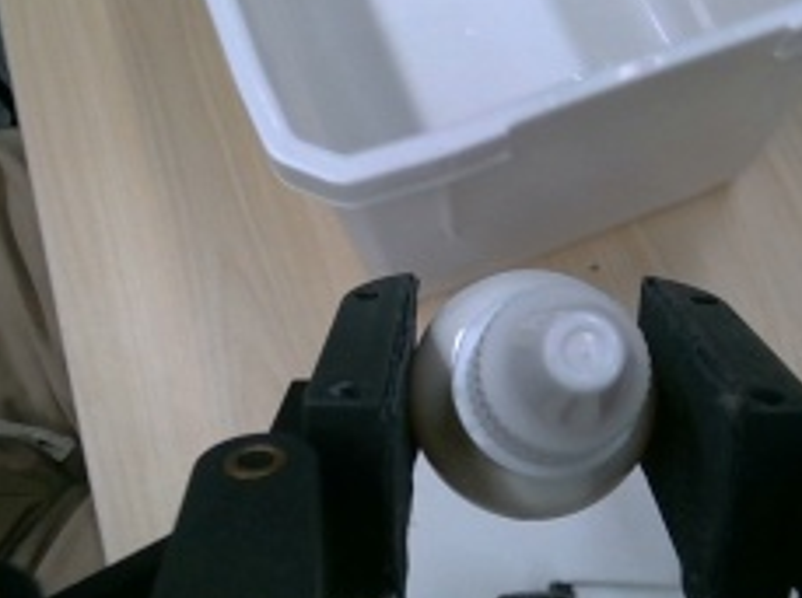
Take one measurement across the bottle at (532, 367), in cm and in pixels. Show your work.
Actual size ≈ 2.9 cm
Edge pixels: (532, 271), (532, 519)
Size in pixels = 519 − 271 = 248 px
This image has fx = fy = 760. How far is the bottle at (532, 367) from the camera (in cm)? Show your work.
Distance = focal length × actual size / size in pixels = 760 × 2.9 / 248 = 8.9 cm
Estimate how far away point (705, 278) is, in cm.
29.7
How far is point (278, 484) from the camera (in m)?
0.067
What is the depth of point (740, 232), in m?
0.303
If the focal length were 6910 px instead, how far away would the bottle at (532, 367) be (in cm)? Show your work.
Distance = focal length × actual size / size in pixels = 6910 × 2.9 / 248 = 80.8 cm
